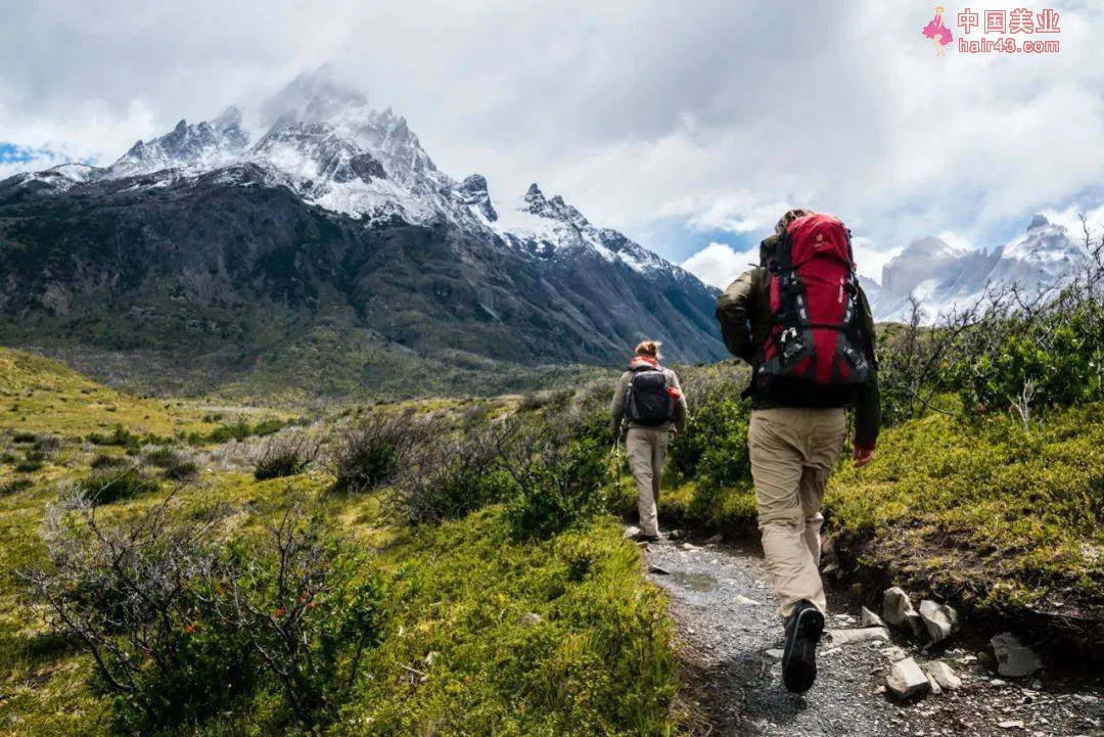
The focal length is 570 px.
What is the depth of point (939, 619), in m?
3.82
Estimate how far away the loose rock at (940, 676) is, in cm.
343.0
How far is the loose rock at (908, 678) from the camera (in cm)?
330.9
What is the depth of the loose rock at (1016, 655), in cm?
337.5
